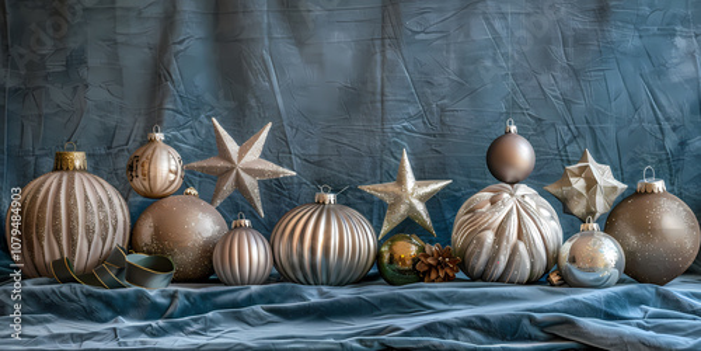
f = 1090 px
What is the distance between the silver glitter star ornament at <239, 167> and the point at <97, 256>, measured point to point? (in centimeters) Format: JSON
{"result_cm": 15.8}
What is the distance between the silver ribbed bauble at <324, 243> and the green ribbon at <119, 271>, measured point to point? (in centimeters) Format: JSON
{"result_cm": 18.7}
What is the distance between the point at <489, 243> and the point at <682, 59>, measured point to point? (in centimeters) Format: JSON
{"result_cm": 29.4}
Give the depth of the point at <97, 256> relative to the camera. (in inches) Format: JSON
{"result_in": 39.8}
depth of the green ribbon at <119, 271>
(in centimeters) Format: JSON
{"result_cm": 98.7}
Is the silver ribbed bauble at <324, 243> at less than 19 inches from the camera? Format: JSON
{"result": false}
